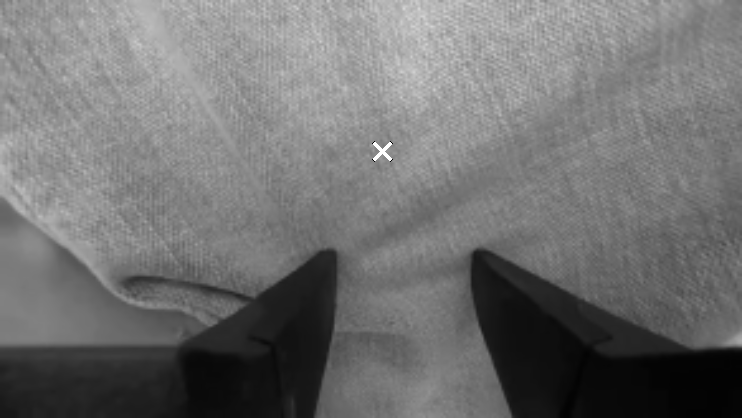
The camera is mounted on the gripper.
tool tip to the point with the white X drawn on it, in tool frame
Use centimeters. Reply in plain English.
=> 0.8 cm left, 3.6 cm up and 0.1 cm back in the gripper frame.
